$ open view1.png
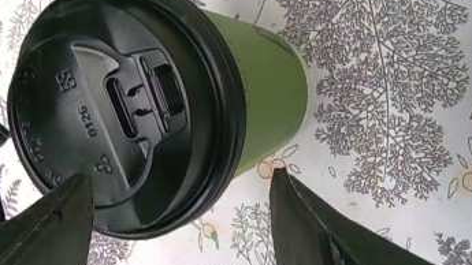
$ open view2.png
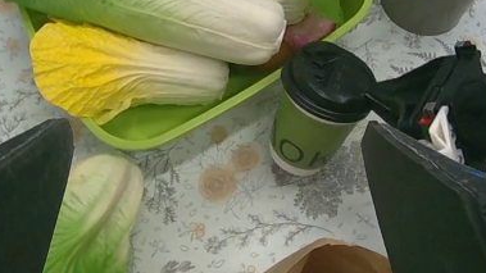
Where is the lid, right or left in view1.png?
left

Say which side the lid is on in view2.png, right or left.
right

